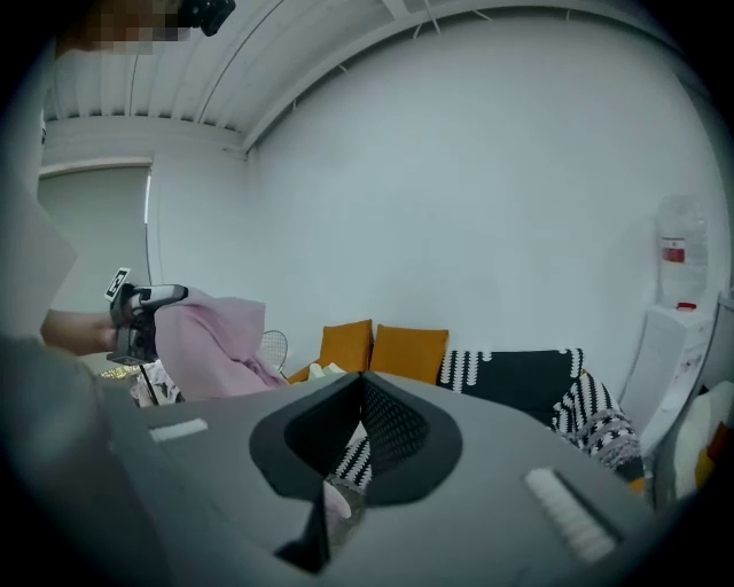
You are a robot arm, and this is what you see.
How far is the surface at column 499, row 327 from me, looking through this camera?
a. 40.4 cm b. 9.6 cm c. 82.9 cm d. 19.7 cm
c
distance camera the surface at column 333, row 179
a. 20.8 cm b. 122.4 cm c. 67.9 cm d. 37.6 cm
b
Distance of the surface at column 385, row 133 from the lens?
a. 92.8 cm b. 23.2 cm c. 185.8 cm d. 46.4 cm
a
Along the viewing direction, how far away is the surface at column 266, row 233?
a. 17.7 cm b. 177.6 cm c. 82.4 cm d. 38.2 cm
b
